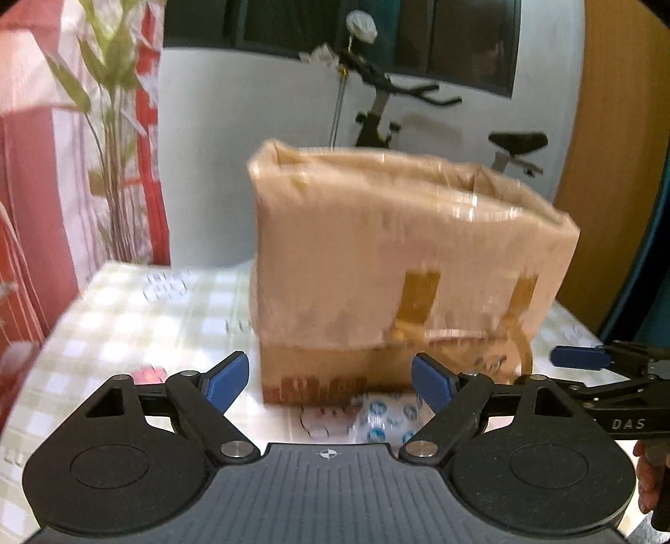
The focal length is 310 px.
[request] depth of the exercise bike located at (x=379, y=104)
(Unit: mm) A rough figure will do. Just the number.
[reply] 1182
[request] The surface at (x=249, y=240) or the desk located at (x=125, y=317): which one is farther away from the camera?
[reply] surface at (x=249, y=240)
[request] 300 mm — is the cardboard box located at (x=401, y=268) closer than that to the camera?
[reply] Yes
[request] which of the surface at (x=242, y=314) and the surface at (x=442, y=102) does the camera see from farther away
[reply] surface at (x=442, y=102)
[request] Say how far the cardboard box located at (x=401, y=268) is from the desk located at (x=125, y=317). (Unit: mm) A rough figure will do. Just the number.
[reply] 374
